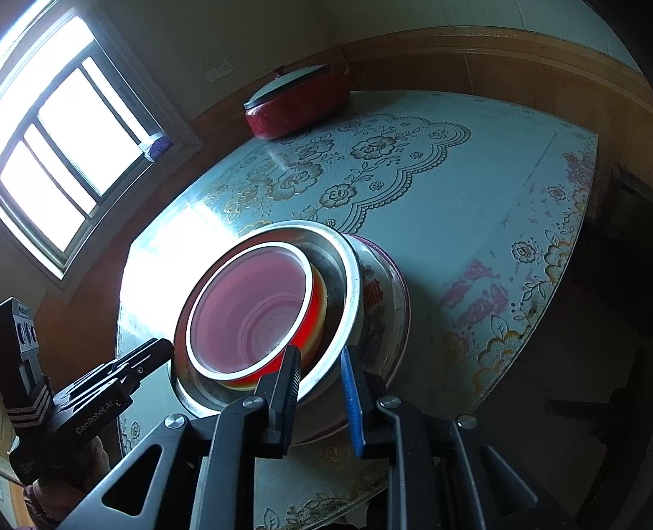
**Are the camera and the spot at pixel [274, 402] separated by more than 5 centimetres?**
Yep

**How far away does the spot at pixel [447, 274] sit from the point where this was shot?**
21.7 centimetres

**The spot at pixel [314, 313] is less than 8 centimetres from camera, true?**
Nope

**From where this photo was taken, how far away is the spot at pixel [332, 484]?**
13.9 centimetres

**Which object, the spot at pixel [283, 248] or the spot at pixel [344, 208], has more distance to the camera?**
The spot at pixel [344, 208]

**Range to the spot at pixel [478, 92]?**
90.3 centimetres

